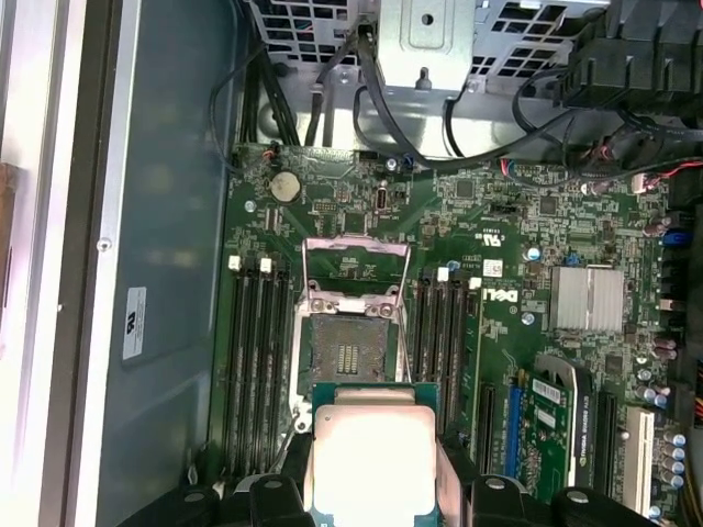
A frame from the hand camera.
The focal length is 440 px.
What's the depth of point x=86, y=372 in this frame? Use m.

0.146

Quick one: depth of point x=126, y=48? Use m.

0.150

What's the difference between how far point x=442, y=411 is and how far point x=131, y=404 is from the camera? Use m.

0.106

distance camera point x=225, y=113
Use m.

0.285

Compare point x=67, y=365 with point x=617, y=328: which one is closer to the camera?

point x=67, y=365

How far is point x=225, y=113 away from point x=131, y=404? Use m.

0.189

